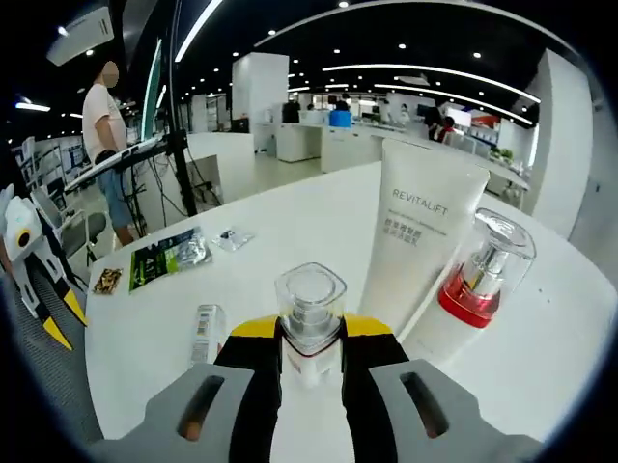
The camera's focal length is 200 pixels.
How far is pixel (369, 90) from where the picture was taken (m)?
Roughly 4.557 m.
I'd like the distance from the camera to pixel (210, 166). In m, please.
Roughly 1.781 m.
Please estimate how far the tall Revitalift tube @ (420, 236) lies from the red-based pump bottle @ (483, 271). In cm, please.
Roughly 4.1 cm.
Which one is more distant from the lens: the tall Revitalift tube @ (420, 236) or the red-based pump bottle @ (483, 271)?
The tall Revitalift tube.
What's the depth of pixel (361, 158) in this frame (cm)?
Roughly 254.3 cm.
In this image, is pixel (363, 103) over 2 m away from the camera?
Yes.
